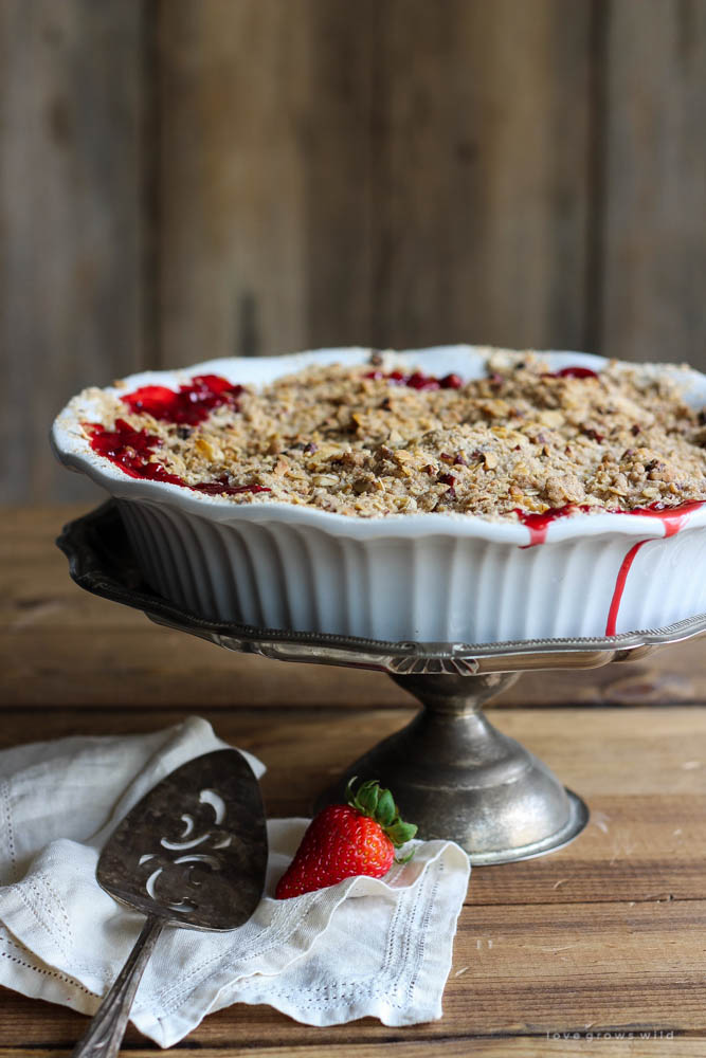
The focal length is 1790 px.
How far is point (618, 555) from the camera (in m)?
0.533
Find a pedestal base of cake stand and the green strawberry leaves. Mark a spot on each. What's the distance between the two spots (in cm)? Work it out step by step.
Pedestal base of cake stand: at (469, 774), depth: about 59.3 cm
Green strawberry leaves: at (381, 812), depth: about 54.8 cm
Difference across the image: about 3.0 cm
Depth difference = 59.3 - 54.8 = 4.5 cm
Total distance = sqrt(difference across the image^2 + depth difference^2) = sqrt(3.0^2 + 4.5^2) = 5.4 cm
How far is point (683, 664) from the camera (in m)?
0.736
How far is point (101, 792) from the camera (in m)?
0.592
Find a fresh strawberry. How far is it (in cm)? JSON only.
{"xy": [347, 841], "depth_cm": 53.1}
